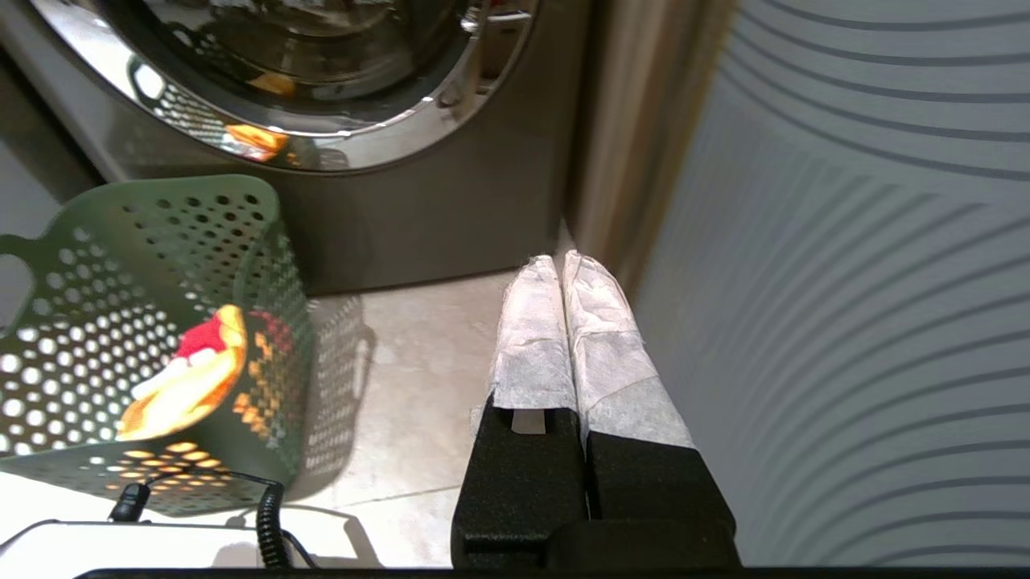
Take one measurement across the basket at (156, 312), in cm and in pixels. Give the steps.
Real span ≈ 43.9 cm
Edge pixels: (156, 180), (156, 510)
Span in the image = 510 - 180 = 330 px
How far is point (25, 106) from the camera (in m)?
0.657
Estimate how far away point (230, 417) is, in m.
0.560
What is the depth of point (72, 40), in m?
0.561
